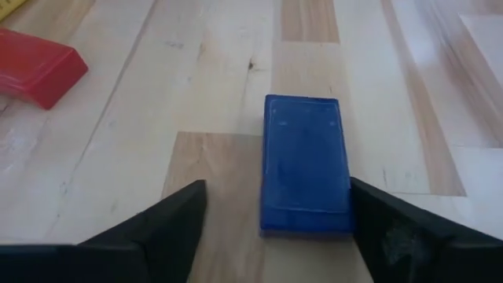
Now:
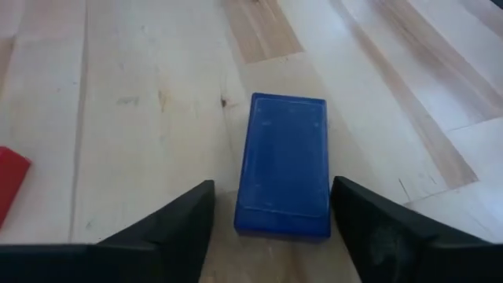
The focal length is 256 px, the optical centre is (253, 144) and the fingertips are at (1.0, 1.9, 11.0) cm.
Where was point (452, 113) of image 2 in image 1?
[465, 132]
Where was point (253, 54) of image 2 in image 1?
[291, 34]
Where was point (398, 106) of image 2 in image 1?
[411, 112]
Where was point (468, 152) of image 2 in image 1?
[466, 170]
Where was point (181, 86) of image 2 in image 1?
[220, 44]
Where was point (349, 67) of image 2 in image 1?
[376, 67]
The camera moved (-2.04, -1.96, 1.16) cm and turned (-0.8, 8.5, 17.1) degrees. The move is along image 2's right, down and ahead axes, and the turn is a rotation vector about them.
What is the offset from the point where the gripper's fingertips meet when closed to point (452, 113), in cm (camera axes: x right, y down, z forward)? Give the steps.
Match in image 1: (465, 132)
Lens distortion: small
With the camera's turn undone = (465, 132) rotated by (0.8, -8.5, -17.1) degrees = (397, 79)
Shift in x = 397 − 452 = -55 px
Pixels from centre = 397 − 253 = 144 px
Depth = (focal length × move right − pixels from centre × move ahead) ÷ shift = (256 × (-2.04) − 144 × 1.16) ÷ (-55) = (-522.24 − 167.04) ÷ (-55) = -689.28 ÷ (-55) = 12.5 cm
Right of the camera ≈ 9.9 cm
Down from the camera ≈ -1.5 cm
From the fingertips = (right, down, depth) − fingertips = (9.9, -1.5, 12.5) − (1.0, 1.9, 11.0) = (8.9, -3.4, 1.5) cm
Is that point where the fingertips would close? no
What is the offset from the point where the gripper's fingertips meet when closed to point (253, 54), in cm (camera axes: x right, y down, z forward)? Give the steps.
Match in image 1: (291, 34)
Lens distortion: small
With the camera's turn undone = (291, 34) rotated by (0.8, -8.5, -17.1) degrees = (219, 29)
Shift in x = 219 − 253 = -34 px
Pixels from centre = 219 − 253 = -34 px
Depth = (focal length × move right − pixels from centre × move ahead) ÷ shift = (256 × (-2.04) − (-34) × 1.16) ÷ (-34) = (-522.24 − (-39.44)) ÷ (-34) = -482.8 ÷ (-34) = 14.2 cm
Right of the camera = (x − centre x) × depth ÷ focal length = (253 − 253) × 14.2 ÷ 256 = 0.0 cm
Down from the camera = (y − centre y) × depth ÷ focal length = (54 − 144) × 14.2 ÷ 256 = -5.0 cm
From the fingertips = (right, down, depth) − fingertips = (0.0, -5.0, 14.2) − (1.0, 1.9, 11.0) = (-1.0, -6.9, 3.2) cm
Is that point where the fingertips would close? no
